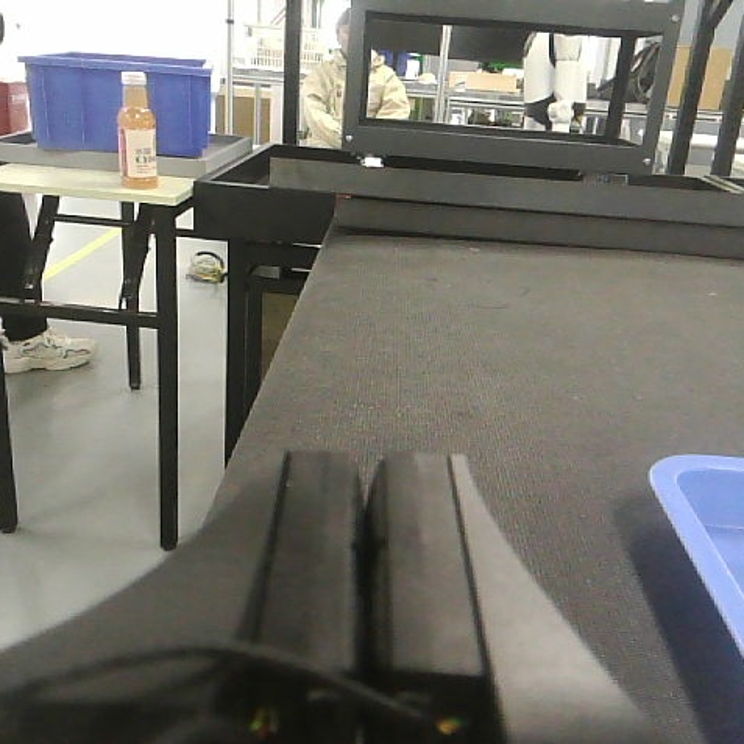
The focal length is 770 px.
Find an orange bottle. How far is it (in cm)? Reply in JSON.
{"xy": [138, 128], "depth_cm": 124.2}
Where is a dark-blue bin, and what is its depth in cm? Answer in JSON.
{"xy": [113, 97], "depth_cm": 134.6}
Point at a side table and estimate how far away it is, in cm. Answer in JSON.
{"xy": [74, 178], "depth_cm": 131.4}
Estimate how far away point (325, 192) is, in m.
1.051
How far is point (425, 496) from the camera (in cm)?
10.0
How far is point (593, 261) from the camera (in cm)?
92.0
